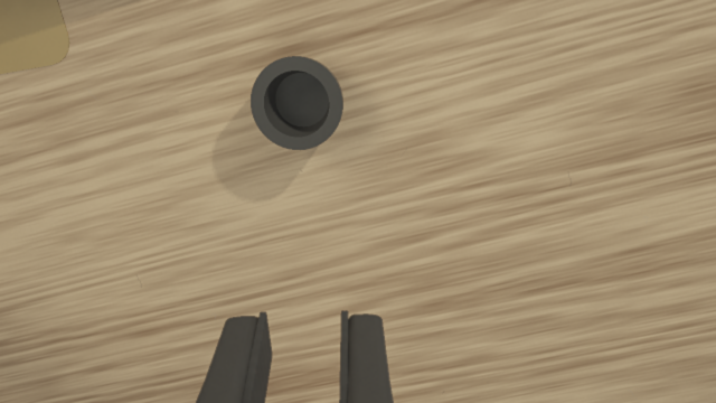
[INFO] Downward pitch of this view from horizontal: 73 deg
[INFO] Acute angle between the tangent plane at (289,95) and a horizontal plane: 0 deg
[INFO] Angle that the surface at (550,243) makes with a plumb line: 90 deg
